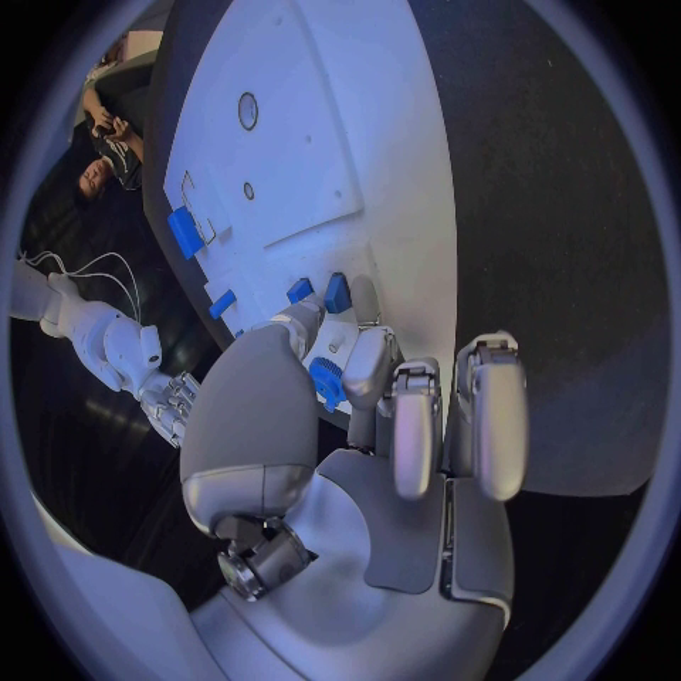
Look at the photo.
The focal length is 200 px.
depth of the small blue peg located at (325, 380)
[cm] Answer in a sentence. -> The small blue peg located at (325, 380) appears at a camera distance of 21.5 cm.
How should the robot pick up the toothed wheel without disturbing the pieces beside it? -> Grip it gently by opposite sides of its rim and lift it straight away from the board.
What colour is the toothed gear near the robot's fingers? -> Blue
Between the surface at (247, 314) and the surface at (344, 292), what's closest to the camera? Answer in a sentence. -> Depth-wise, of the surface at (247, 314) and the surface at (344, 292), the nearer is the surface at (344, 292).
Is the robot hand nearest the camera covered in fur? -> No, it isn't.
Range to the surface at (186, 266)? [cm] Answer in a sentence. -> From where the picture was taken, the surface at (186, 266) is about 35.4 cm away.
